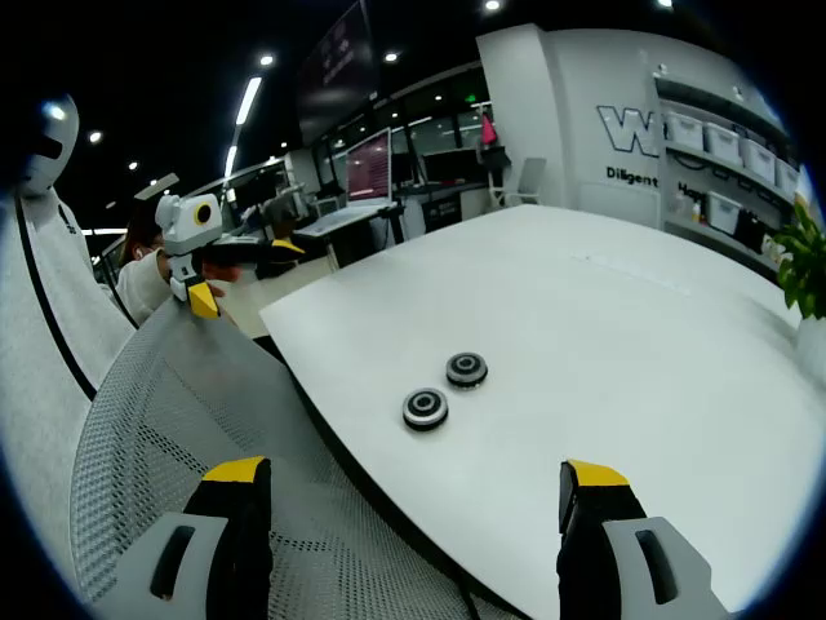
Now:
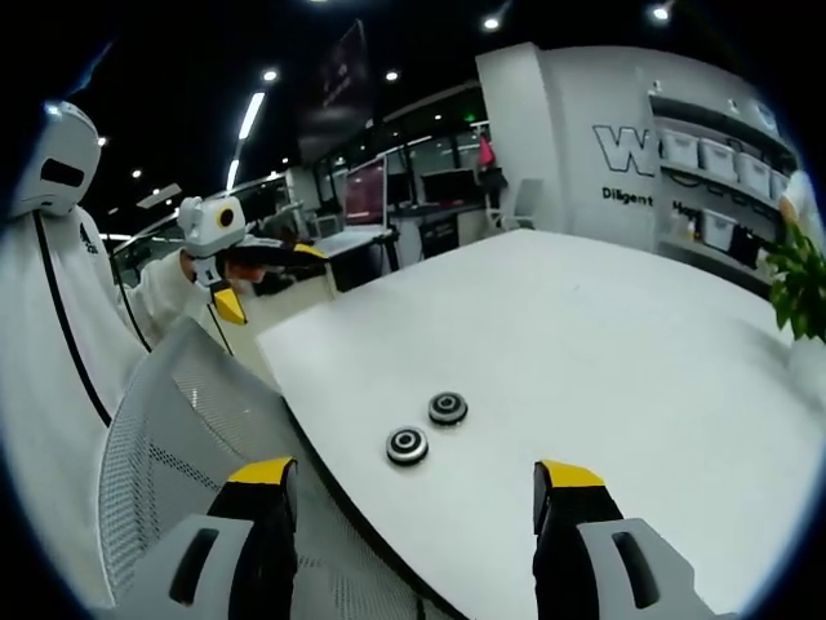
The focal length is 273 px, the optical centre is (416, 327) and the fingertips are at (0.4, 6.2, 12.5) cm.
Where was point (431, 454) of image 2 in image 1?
[451, 417]
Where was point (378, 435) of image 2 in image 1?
[394, 399]
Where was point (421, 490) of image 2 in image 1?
[441, 458]
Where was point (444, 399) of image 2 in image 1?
[463, 360]
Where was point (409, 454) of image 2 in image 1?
[428, 417]
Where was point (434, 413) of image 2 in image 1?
[452, 374]
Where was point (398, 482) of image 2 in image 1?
[416, 449]
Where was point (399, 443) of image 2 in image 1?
[417, 406]
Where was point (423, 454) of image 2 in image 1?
[443, 417]
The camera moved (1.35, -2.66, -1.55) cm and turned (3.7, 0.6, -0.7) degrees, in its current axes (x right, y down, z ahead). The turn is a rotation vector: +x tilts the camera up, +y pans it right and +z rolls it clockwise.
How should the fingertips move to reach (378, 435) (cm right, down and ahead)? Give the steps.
In image 1: (394, 399)
Lens distortion: too large to triangulate
Depth ≈ 28.6 cm
Right of the camera ≈ -4.2 cm
Down from the camera ≈ 12.1 cm
From the fingertips = (right, down, depth) - fingertips = (-4.2, 12.1, 28.6) - (0.4, 6.2, 12.5) = (-4.6, 5.9, 16.1) cm
Between the fingers? no
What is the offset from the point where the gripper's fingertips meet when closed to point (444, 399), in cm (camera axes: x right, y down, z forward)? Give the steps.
In image 1: (463, 360)
Lens distortion: too large to triangulate
Depth ≈ 29.6 cm
Right of the camera ≈ 3.1 cm
Down from the camera ≈ 8.0 cm
From the fingertips = (right, down, depth) - fingertips = (3.1, 8.0, 29.6) - (0.4, 6.2, 12.5) = (2.7, 1.8, 17.1) cm
Between the fingers? no
